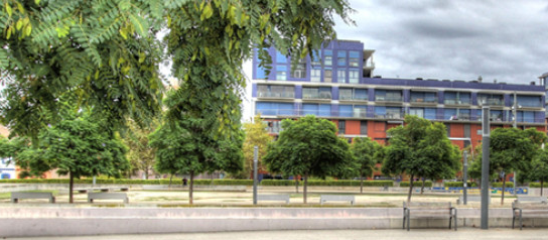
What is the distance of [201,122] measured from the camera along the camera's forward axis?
470 centimetres

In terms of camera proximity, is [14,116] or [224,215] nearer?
[14,116]

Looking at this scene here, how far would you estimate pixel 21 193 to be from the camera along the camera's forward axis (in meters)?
23.7

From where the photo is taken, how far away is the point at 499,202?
2989 centimetres

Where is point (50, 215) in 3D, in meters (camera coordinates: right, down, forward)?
(-6.00, 2.69, 15.25)

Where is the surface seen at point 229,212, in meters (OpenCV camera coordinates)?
(-1.23, 2.75, 15.42)

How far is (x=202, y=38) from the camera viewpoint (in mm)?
3625

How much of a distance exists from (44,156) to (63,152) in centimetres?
72

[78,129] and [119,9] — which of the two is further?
[78,129]

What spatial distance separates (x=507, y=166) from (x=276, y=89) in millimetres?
44695

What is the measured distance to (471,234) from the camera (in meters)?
13.0

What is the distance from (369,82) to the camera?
77539 mm

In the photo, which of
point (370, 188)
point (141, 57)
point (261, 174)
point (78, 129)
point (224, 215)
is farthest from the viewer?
point (261, 174)

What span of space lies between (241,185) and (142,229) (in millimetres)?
37627

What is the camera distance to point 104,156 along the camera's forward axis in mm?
24249

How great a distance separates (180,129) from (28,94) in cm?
125

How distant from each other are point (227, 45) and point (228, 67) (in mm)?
417

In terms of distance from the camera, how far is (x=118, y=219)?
14.6 meters

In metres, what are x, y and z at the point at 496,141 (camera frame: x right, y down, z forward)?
(16.64, 1.58, 36.08)

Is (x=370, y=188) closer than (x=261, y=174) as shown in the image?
Yes

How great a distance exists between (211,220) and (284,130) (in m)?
15.9

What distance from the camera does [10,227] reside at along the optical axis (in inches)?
562

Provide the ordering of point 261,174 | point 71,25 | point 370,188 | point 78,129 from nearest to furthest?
point 71,25 < point 78,129 < point 370,188 < point 261,174
